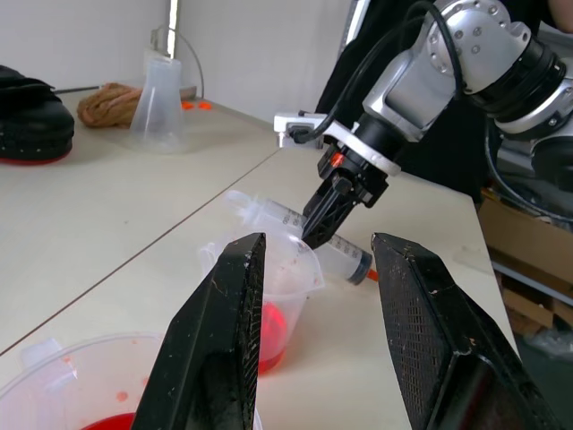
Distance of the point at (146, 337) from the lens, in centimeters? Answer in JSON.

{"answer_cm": 15.5}

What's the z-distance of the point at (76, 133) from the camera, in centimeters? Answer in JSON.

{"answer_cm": 51.3}

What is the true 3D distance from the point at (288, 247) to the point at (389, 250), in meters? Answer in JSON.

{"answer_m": 0.174}

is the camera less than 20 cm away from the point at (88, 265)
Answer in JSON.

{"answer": false}

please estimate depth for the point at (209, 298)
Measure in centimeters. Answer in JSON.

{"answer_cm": 6.8}

